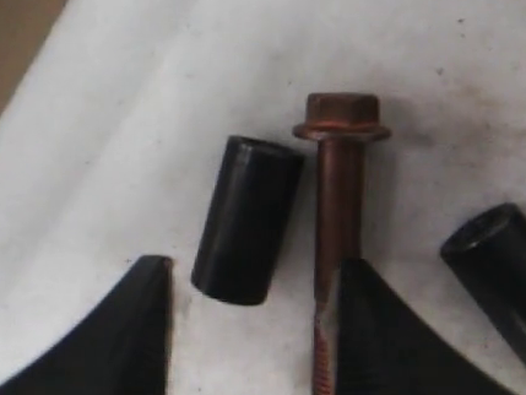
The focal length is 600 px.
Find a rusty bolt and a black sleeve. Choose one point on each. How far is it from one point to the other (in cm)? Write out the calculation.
Rusty bolt: pixel (340, 223), depth ≈ 12.5 cm
Black sleeve: pixel (248, 218), depth ≈ 12.7 cm
Gap across the image ≈ 1.9 cm
Depth gap = 12.7 - 12.5 = 0.2 cm
Distance = sqrt(gap across the image^2 + depth gap^2) = sqrt(1.9^2 + 0.2^2) = 1.9 cm
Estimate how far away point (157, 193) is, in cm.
14.7
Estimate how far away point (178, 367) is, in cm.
14.8
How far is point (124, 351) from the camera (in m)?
0.080
